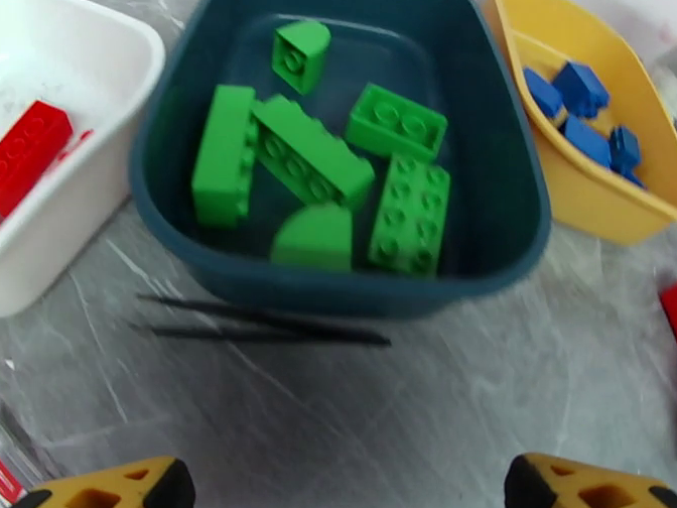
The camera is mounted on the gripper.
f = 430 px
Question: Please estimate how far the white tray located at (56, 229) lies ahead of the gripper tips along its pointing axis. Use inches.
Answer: Approximately 2.8in.

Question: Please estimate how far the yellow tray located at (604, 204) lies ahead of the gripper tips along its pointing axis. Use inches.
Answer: Approximately 5.5in.

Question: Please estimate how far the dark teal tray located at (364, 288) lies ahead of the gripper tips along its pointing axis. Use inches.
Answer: Approximately 2.0in.

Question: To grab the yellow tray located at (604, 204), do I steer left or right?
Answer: right

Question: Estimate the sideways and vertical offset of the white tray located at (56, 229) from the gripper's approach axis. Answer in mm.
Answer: Move 121mm to the left and 37mm up.

